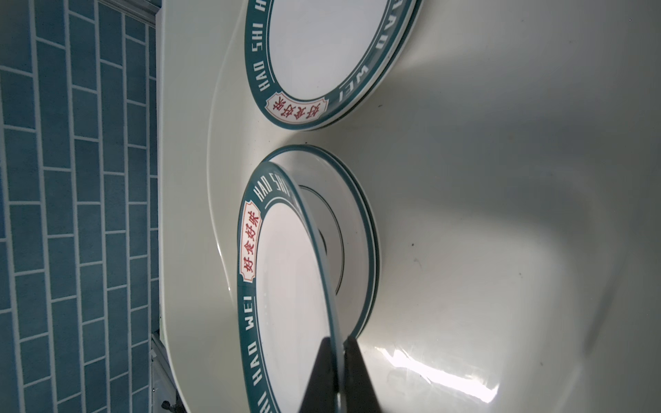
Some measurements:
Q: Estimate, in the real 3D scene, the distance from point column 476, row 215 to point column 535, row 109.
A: The distance is about 2.2 inches.
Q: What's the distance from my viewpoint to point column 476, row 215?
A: 5.3 inches.
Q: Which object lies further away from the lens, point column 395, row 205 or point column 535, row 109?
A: Point column 395, row 205 is deeper.
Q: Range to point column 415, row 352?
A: Approximately 6.4 inches.
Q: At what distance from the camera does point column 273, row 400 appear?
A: It's about 6.6 inches away.
